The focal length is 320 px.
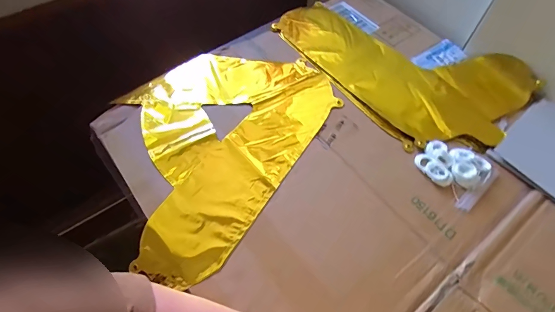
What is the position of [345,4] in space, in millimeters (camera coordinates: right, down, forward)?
(135, -298, 635)

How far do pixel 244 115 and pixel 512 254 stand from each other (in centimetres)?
38.3

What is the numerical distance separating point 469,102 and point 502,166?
4.64 inches

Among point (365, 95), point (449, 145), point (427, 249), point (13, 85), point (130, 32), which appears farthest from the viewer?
point (130, 32)

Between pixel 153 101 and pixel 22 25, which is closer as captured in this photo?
pixel 153 101

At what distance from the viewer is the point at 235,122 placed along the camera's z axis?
470 millimetres

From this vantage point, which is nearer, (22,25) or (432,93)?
(432,93)

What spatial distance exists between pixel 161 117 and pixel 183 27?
0.652m

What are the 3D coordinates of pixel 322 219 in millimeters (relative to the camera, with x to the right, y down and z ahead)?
(57, 80, 407)

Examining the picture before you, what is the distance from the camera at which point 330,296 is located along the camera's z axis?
36.7cm

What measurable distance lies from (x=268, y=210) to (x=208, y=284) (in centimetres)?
11.0

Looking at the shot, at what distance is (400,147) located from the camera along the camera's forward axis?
1.492 ft

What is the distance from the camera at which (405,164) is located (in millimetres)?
442

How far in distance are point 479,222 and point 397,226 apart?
0.103 meters

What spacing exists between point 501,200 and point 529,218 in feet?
0.120

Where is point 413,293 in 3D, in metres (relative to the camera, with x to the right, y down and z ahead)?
(0.150, 0.152, 0.357)

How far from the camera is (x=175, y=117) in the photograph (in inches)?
19.10

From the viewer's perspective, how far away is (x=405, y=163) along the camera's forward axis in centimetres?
44.3

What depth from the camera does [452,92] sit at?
51.1 cm

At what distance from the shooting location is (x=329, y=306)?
0.363 meters

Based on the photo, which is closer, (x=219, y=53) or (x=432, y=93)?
(x=432, y=93)

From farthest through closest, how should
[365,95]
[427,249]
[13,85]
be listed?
[13,85]
[365,95]
[427,249]

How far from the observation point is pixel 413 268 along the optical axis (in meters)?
0.370
